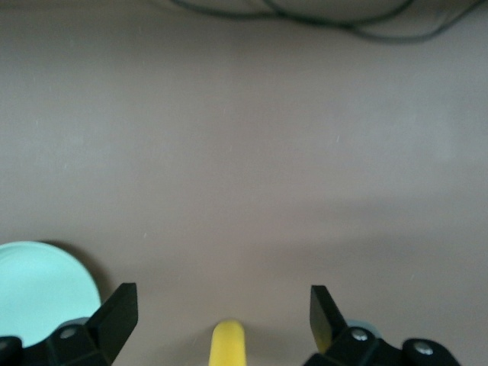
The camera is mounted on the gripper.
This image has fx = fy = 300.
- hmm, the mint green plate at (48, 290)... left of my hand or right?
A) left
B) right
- A
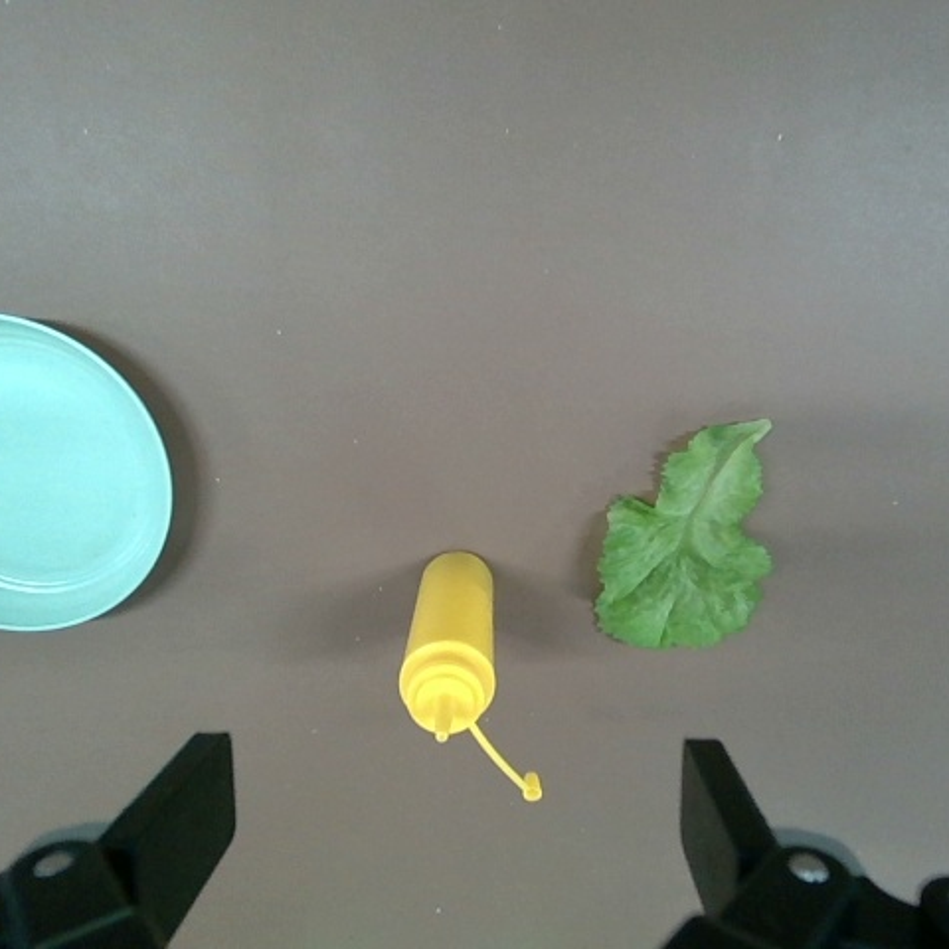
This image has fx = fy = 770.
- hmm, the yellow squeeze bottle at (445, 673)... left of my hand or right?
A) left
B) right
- A
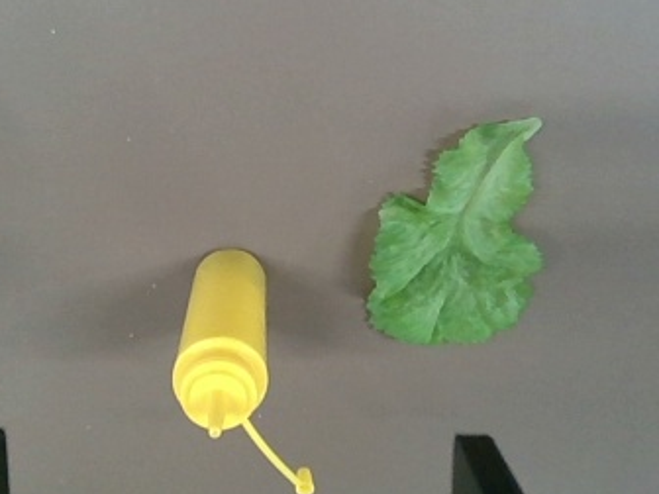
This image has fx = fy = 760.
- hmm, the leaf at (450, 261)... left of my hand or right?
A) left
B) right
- B
